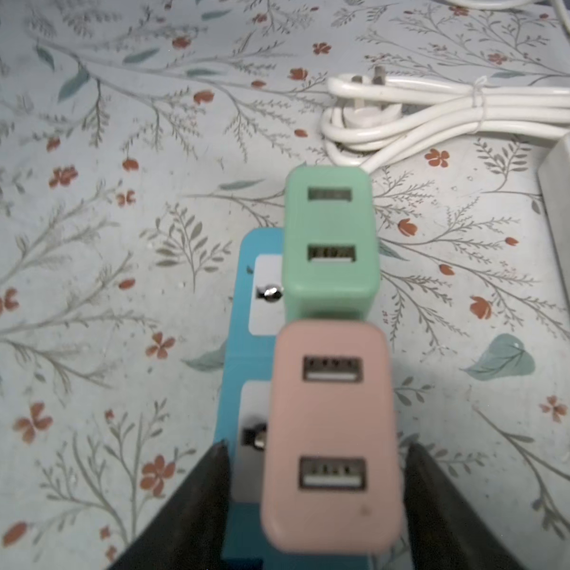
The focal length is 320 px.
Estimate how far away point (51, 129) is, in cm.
21.6
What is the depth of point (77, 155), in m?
0.205
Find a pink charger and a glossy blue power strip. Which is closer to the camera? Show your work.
Pink charger: pixel (332, 509), depth ≈ 5.7 cm
Glossy blue power strip: pixel (250, 351), depth ≈ 11.6 cm
Comparison: 5.7 < 11.6
Closer: pink charger
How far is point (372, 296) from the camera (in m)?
0.081
